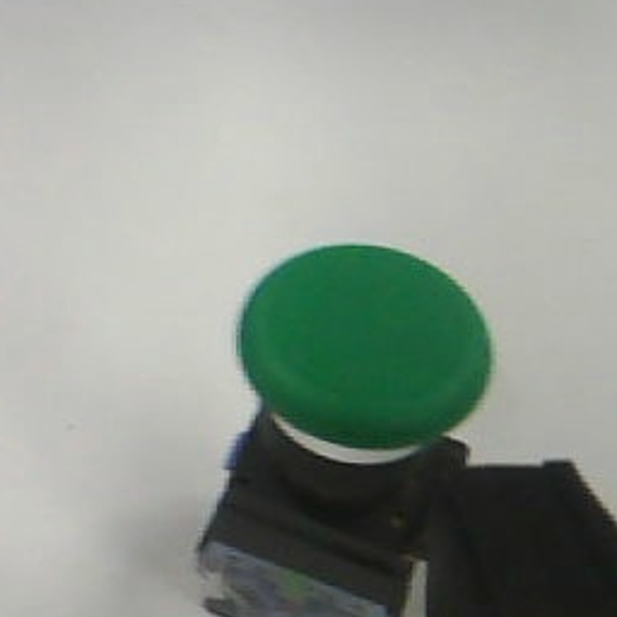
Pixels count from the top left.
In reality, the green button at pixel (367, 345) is four centimetres wide.
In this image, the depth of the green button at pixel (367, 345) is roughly seventeen centimetres.
